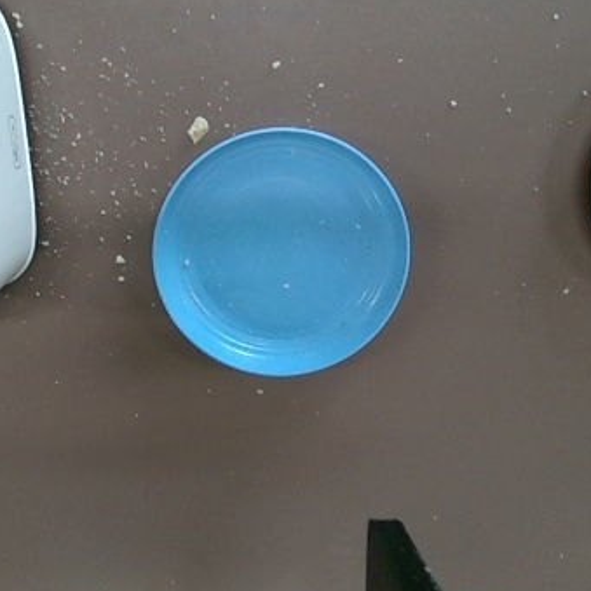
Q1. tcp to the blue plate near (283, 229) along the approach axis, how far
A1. 0.377 metres.

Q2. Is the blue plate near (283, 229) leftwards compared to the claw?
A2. No.

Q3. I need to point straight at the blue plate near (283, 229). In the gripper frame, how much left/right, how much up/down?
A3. Right by 0.065 metres, then up by 0.069 metres.

